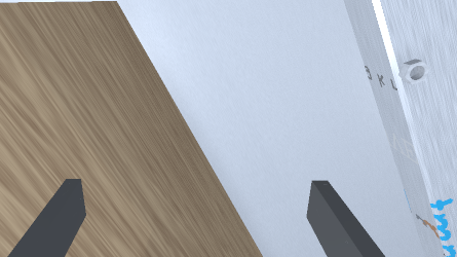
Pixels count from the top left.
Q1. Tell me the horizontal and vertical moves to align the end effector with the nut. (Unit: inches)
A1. Right by 4.0 inches, up by 2.2 inches.

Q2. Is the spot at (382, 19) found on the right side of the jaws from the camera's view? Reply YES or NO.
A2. YES.

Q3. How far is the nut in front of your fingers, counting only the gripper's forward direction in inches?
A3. Around 0.7 inches.

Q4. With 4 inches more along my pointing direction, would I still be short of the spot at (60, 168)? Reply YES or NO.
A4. NO.

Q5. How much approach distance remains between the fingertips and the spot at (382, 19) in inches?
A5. Around 0.7 inches.

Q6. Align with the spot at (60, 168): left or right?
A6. Left.

